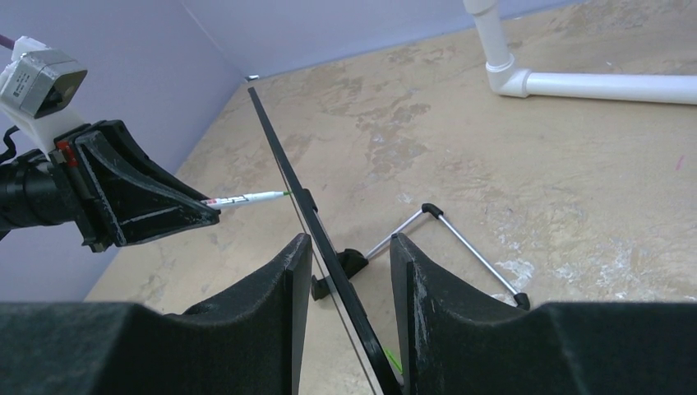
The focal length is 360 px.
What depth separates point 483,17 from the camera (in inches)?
15.11

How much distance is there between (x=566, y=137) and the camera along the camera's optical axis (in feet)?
1.258

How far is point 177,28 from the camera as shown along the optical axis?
33.20 inches

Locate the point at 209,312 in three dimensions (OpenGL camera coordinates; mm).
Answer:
(-28, -21, -68)

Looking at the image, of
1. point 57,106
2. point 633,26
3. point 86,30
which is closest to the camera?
point 57,106

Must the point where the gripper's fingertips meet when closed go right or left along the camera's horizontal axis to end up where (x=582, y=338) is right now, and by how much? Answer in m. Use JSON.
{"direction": "right", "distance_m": 0.023}

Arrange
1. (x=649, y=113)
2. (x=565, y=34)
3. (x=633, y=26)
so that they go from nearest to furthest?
(x=649, y=113)
(x=633, y=26)
(x=565, y=34)

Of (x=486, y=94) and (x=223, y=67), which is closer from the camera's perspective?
(x=486, y=94)

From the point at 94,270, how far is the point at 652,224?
897 mm

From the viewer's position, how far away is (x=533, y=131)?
409 mm

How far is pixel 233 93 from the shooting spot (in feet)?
3.194

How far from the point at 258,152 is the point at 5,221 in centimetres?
42.6

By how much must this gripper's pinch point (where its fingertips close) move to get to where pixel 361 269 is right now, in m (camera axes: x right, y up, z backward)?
(0.009, -0.051, -0.265)

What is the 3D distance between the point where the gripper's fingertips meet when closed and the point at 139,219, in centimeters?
25.0

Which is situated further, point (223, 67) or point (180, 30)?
point (223, 67)

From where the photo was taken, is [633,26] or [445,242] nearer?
[445,242]

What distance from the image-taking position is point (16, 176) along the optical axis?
285 mm

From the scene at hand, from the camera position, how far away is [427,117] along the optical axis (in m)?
0.512

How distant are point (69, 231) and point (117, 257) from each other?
0.097 meters

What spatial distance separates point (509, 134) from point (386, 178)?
6.29 inches

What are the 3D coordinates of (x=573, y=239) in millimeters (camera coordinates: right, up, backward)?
(197, -33, -320)

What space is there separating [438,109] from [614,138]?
220mm

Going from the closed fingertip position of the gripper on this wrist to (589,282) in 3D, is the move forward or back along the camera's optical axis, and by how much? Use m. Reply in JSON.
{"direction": "forward", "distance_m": 0.146}

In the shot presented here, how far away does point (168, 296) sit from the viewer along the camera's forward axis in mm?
564

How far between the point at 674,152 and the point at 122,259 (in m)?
0.867

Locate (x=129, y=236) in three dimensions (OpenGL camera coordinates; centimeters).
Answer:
(-19.9, -3.0, -31.2)

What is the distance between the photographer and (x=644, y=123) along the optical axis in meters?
0.350
